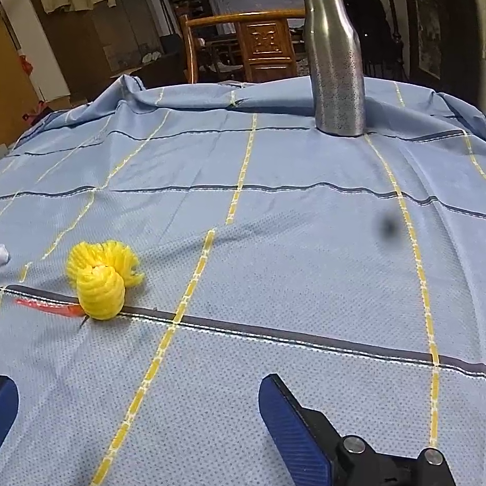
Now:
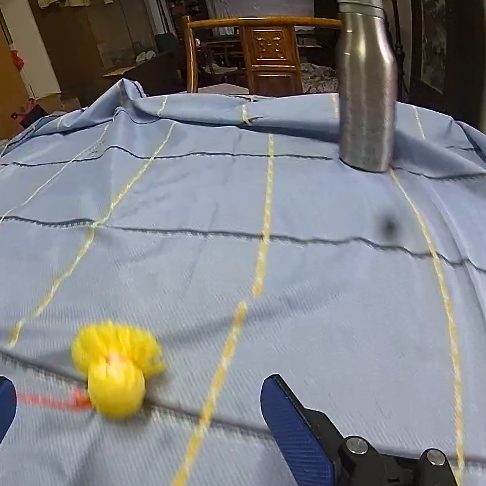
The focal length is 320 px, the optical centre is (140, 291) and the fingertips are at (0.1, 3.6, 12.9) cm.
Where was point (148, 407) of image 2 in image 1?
[129, 312]
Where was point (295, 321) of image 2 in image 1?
[260, 244]
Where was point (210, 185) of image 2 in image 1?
[196, 155]
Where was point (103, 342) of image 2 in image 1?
[92, 256]
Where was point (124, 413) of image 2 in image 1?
[108, 315]
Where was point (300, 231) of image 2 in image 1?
[271, 181]
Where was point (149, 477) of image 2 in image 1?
[127, 368]
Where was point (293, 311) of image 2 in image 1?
[257, 236]
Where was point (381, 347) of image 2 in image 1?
[342, 261]
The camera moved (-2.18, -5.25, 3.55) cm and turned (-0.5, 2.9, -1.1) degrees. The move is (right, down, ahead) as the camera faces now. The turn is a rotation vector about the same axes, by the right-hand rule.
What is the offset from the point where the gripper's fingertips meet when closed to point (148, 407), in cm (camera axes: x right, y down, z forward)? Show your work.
In image 1: (129, 312)
Lens distortion: small
Corrected for the turn = (129, 312) rotated by (0.5, -2.9, 1.1) degrees = (112, 309)
Disparity in y = 309 - 407 = -98 px
Pixels from centre = 309 - 291 = 18 px
Depth = (focal length * move down - pixels from centre * move ahead) / disparity = (320 * (-5.25) - 18 * 3.55) / (-98) = (-1680 - 63.9) / (-98) = -1743.9 / (-98) = 17.8 cm
Right of the camera ≈ 0.5 cm
Down from the camera ≈ 6.7 cm
Offset = (right, down, depth) - fingertips = (0.5, 6.7, 17.8) - (0.1, 3.6, 12.9) = (0.4, 3.1, 4.9) cm
If I closed now, would that point be between the fingertips? no
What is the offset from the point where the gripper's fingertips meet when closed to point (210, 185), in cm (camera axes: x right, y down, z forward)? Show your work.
In image 1: (196, 155)
Lens distortion: too large to triangulate
Depth ≈ 31.6 cm
Right of the camera ≈ 7.3 cm
Down from the camera ≈ -11.1 cm
Offset = (right, down, depth) - fingertips = (7.3, -11.1, 31.6) - (0.1, 3.6, 12.9) = (7.2, -14.7, 18.7) cm
If I closed now, would that point be between the fingertips? no
